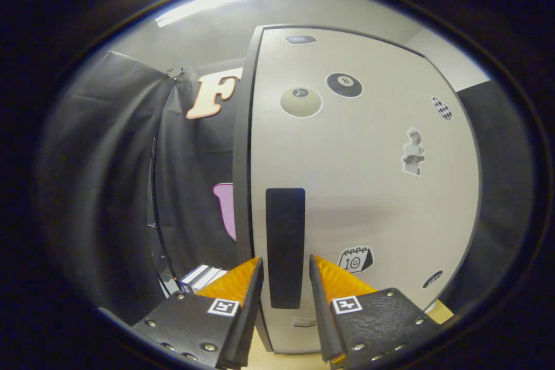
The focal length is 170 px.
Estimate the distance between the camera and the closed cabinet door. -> ~150 millimeters.
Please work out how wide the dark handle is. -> ~34 millimeters.
